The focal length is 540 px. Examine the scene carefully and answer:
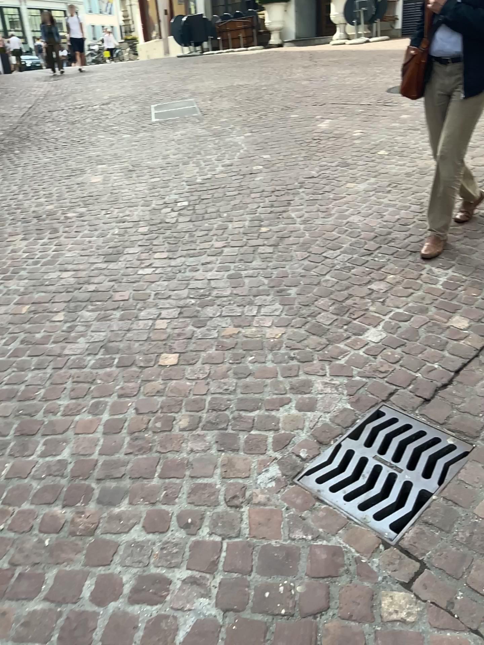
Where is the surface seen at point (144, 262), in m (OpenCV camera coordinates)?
(-0.63, -0.35, 3.48)

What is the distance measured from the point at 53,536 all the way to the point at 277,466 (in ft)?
2.49

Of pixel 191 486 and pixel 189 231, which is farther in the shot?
pixel 189 231

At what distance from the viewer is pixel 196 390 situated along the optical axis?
2271 mm

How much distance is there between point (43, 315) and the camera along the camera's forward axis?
3014mm

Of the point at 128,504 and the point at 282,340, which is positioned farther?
the point at 282,340

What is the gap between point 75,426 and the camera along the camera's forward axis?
7.06ft

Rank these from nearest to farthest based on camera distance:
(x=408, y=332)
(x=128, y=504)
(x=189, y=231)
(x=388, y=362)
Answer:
(x=128, y=504) < (x=388, y=362) < (x=408, y=332) < (x=189, y=231)

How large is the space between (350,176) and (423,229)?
3.99ft

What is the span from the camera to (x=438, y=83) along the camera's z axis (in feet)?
9.64

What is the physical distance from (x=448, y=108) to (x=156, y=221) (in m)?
2.18

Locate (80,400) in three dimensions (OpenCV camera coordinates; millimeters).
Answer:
(-686, 365, 2295)

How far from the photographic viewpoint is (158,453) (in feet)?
6.45

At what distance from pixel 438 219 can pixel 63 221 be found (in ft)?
9.52

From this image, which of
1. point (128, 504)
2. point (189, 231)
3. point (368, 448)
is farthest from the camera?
point (189, 231)

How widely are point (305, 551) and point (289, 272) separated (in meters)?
1.84

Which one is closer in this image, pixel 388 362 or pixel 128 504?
pixel 128 504

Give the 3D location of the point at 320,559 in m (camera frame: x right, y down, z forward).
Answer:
(0.22, 0.69, 1.52)

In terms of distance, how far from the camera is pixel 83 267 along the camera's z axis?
3527 mm

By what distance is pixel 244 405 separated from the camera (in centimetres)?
216

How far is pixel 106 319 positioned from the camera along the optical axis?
2879 millimetres

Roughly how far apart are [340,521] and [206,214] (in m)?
2.89

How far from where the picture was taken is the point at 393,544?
1.55 meters
